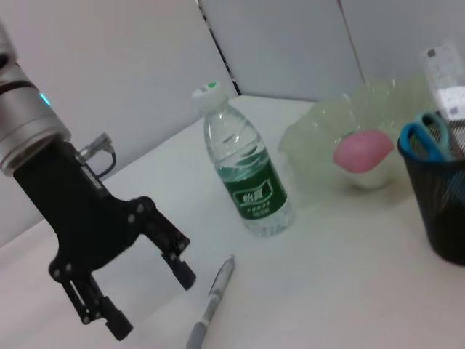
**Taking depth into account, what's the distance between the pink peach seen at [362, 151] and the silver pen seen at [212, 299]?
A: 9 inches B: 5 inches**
A

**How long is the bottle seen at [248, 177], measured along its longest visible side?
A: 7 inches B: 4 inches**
A

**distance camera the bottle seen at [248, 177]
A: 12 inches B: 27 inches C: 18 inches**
C

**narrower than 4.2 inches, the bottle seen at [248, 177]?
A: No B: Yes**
B

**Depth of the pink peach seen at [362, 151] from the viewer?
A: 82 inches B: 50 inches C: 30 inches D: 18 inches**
D

